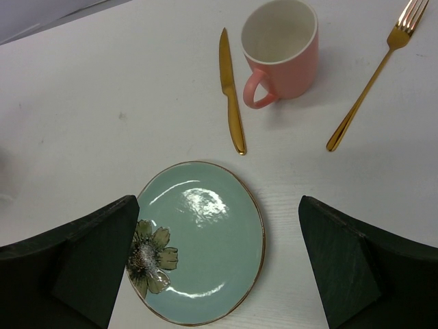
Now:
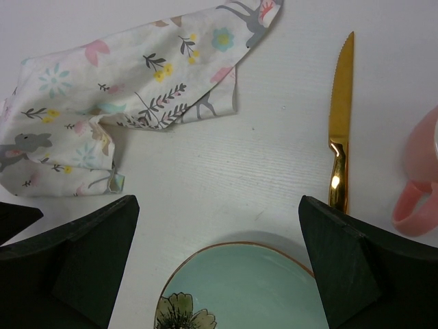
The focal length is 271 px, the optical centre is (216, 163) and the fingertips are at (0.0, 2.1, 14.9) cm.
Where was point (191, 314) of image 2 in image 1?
[151, 235]
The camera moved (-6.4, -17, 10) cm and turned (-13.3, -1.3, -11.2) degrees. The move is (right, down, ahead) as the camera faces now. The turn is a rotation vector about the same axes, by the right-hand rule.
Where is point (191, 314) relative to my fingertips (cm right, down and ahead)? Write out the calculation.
Match in image 1: (151, 235)
Lens distortion: small
With the camera's turn undone = (151, 235) rotated by (13.3, 1.3, 11.2) degrees = (153, 158)
Shift in y = 158 − 314 = -156 px
Pixels from centre = 158 − 163 = -5 px
Depth = (focal length × move down − pixels from centre × move ahead) ÷ shift = (271 × (-17) − (-5) × 10) ÷ (-156) = (-4607 − (-50)) ÷ (-156) = -4557 ÷ (-156) = 29.2 cm
Right of the camera ≈ -2.7 cm
Down from the camera ≈ 16.5 cm
From the fingertips = (right, down, depth) − fingertips = (-2.7, 16.5, 29.2) − (0.0, 2.1, 14.9) = (-2.7, 14.4, 14.3) cm
Between the fingers? no
